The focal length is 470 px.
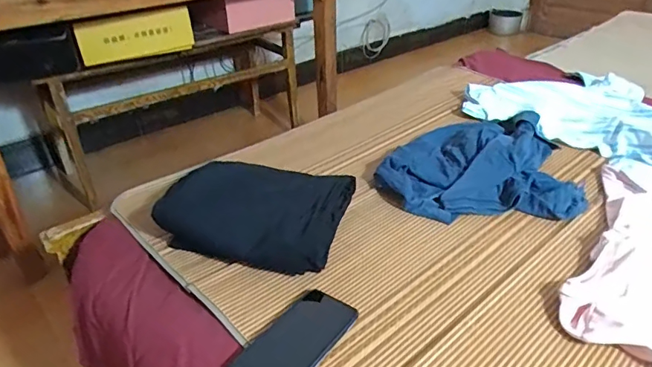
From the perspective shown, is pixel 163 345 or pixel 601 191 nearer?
pixel 163 345

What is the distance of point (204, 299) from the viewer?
612mm

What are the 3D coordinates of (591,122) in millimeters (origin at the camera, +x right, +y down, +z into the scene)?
(578, -134, 1024)

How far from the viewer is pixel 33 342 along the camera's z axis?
1080 millimetres

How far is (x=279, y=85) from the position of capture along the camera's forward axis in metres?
2.147

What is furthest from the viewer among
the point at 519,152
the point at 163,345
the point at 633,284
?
the point at 519,152

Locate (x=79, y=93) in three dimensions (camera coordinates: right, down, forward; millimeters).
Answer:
(-833, -305, 1592)

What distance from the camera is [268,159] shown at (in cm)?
96.8

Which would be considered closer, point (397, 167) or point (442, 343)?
point (442, 343)

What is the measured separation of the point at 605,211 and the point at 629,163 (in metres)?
0.144

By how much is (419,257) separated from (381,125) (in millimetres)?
464

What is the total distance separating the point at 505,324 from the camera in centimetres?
58.5

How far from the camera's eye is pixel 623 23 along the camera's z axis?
1.701 m

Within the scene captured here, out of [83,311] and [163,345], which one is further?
[83,311]

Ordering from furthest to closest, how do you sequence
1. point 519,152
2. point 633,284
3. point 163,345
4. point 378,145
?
point 378,145
point 519,152
point 633,284
point 163,345

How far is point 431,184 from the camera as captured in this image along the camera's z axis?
2.692ft

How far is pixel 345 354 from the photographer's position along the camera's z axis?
0.544m

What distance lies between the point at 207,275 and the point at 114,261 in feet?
0.515

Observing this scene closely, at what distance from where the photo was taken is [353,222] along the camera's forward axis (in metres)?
0.746

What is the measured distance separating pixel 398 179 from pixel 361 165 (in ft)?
0.354

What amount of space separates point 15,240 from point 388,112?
1106 millimetres

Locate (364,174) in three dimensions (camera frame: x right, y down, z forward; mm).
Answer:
(73, -17, 883)

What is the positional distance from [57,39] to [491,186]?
1163mm
